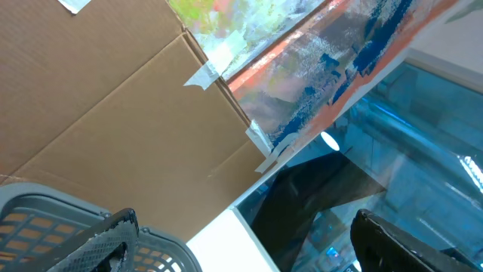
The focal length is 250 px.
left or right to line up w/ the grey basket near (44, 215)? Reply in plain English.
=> To center on the grey basket near (44, 215), the arm must translate left.
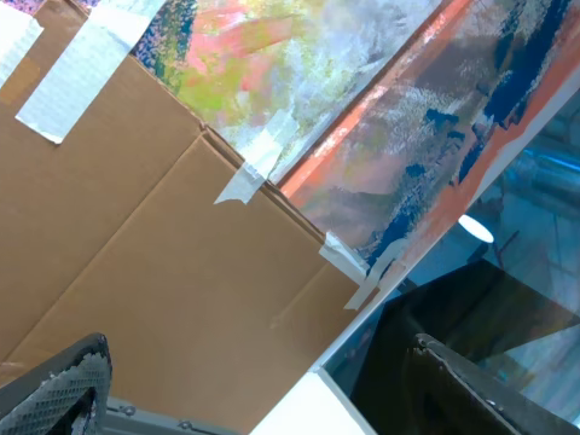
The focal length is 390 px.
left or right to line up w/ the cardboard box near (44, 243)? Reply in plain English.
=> To center on the cardboard box near (44, 243), the arm must translate left.
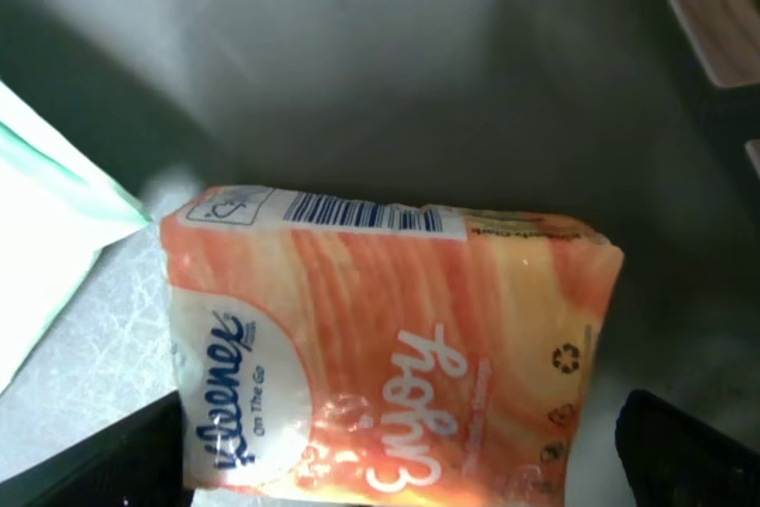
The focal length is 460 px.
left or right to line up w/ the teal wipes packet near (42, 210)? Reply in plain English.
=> To center on the teal wipes packet near (42, 210), the arm must translate left.
